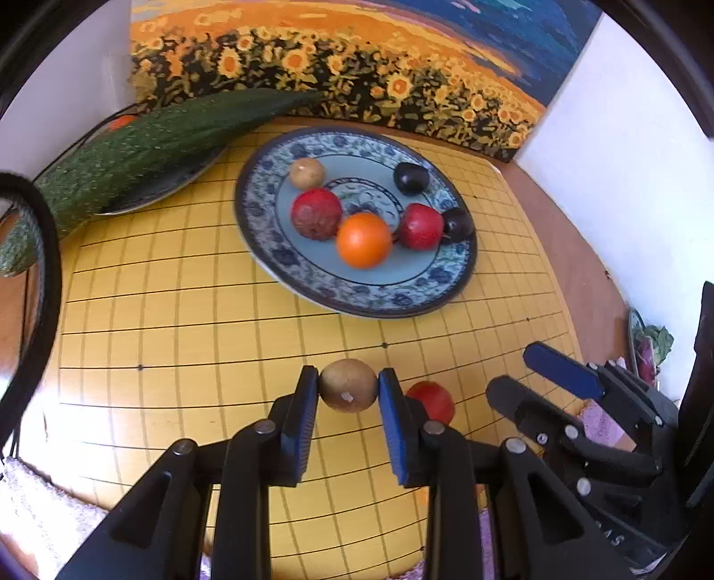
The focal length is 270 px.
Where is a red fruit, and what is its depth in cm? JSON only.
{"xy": [316, 212], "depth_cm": 14.5}
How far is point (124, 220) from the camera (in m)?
0.143
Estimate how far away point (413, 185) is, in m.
0.191
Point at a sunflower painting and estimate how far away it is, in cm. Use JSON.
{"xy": [452, 87], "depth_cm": 21.6}
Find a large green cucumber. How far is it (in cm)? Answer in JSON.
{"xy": [184, 138], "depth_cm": 12.9}
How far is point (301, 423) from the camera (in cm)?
8.2
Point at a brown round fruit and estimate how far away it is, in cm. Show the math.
Location: (348, 383)
Edge pixels: (348, 358), (348, 412)
Size in the image = 412 - 358 = 54 px
Real size ≈ 2.3 cm
Distance = focal length · real size / size in the image = 270 · 2.3 / 54 = 11.5 cm
